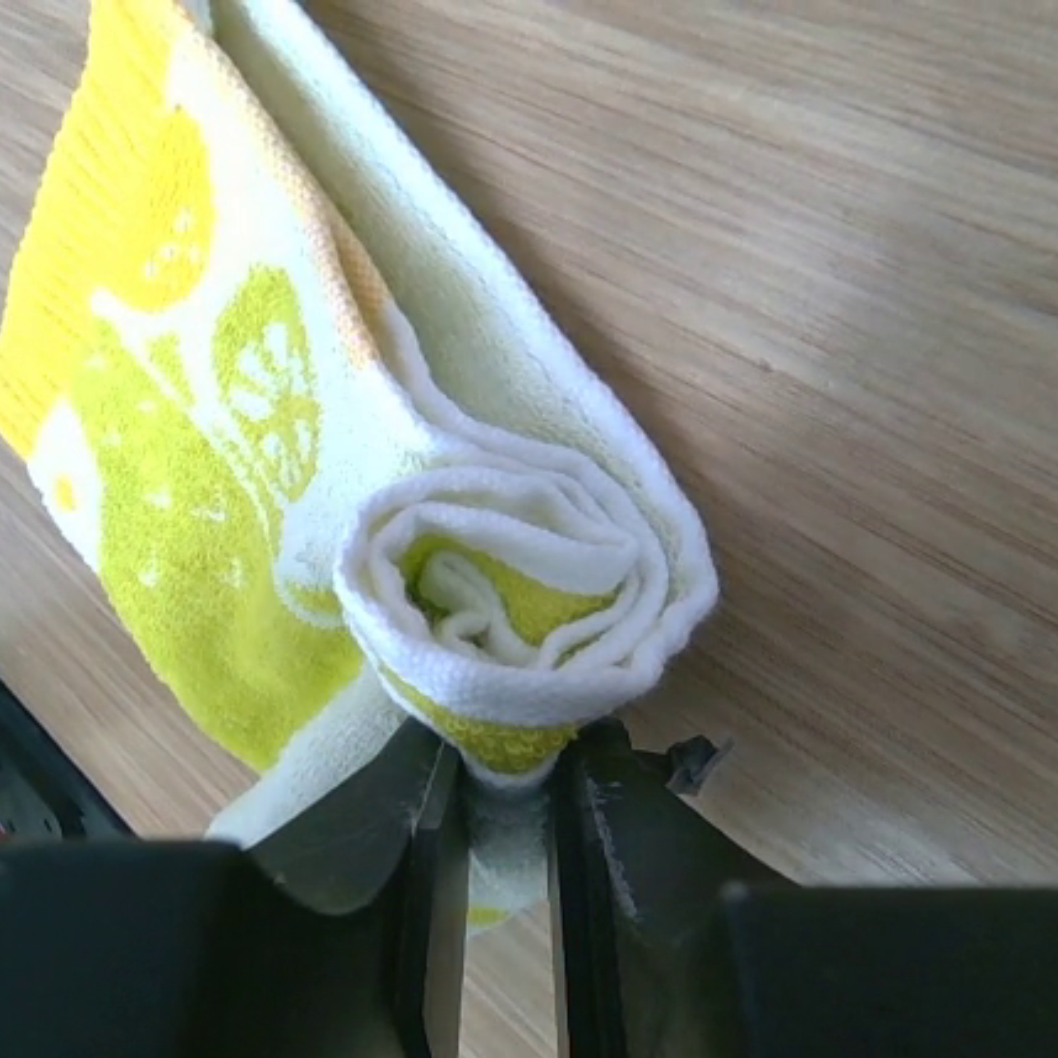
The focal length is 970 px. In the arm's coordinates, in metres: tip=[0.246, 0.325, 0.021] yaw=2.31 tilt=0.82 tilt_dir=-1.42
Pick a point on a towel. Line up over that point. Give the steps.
Towel: at (205, 368)
Going straight down, the gripper lands at: (556, 680)
Error right in the image ≈ -0.059 m
Error up in the image ≈ 0.045 m
Image right, in the arm's axes = (cos(yaw), sin(yaw)) = (cos(2.31), sin(2.31)) = (-0.674, 0.739)
Image up, in the arm's axes = (-sin(yaw), cos(yaw)) = (-0.739, -0.674)
Move = error right × image right + error up × image up = -0.059 × (-0.674, 0.739) + 0.045 × (-0.739, -0.674) = (0.007, -0.074) m
Target = tip + move = (0.246, 0.325) + (0.007, -0.074) = (0.253, 0.251) m
Distance to move = √(0.007² + (-0.074)²) = 0.074 m
Lined up before moving (within 0.02 m)? 0.074 ≥ 0.02, so no
